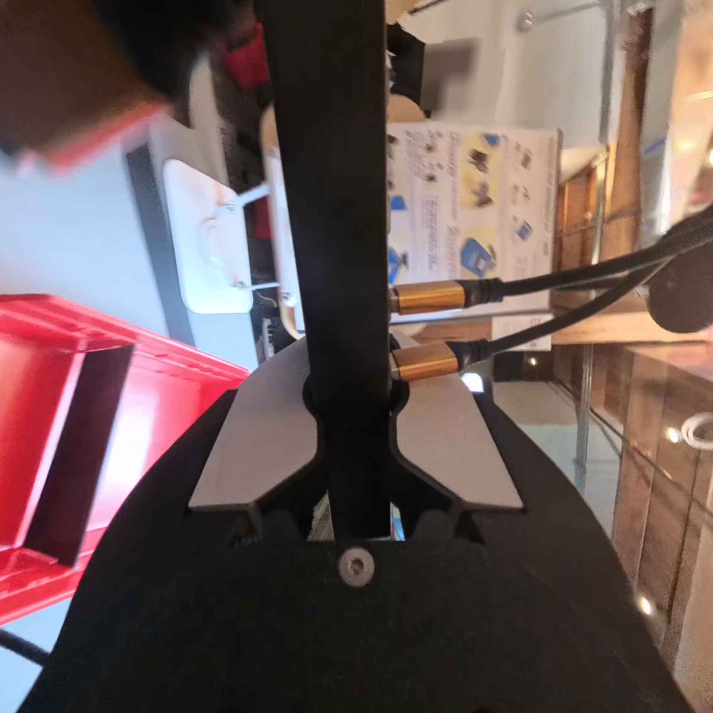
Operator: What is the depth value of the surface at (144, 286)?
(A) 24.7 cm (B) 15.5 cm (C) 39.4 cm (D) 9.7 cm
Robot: C
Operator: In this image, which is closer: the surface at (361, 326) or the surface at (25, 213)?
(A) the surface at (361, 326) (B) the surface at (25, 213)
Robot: A
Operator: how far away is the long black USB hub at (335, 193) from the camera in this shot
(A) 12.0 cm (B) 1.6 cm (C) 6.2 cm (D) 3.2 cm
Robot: C
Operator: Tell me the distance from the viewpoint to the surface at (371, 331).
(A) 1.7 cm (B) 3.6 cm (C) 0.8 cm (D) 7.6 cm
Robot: D
